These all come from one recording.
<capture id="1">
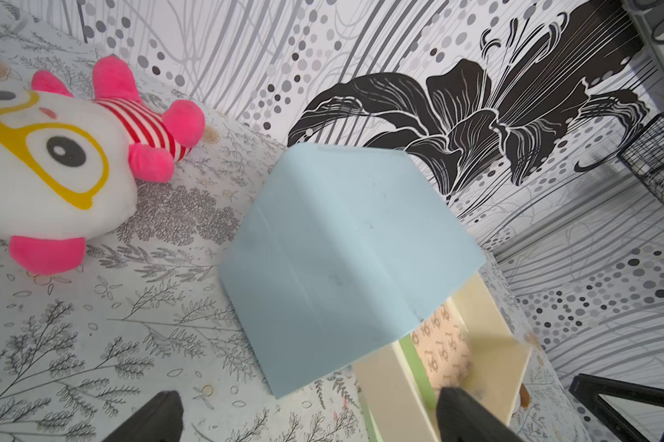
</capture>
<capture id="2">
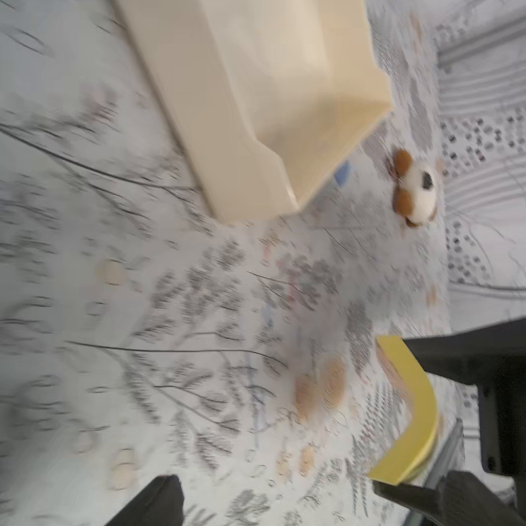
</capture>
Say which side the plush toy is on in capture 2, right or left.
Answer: right
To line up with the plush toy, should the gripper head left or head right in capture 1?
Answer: left
